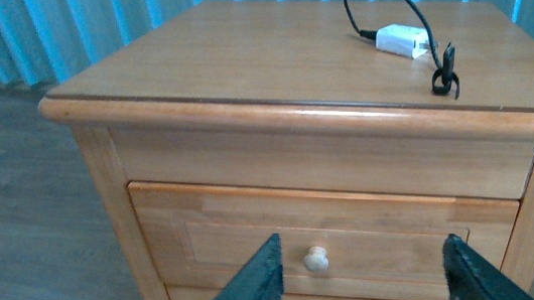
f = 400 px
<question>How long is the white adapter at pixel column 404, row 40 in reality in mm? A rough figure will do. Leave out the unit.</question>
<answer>58</answer>
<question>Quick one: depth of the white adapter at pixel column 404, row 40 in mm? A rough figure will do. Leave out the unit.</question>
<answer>413</answer>
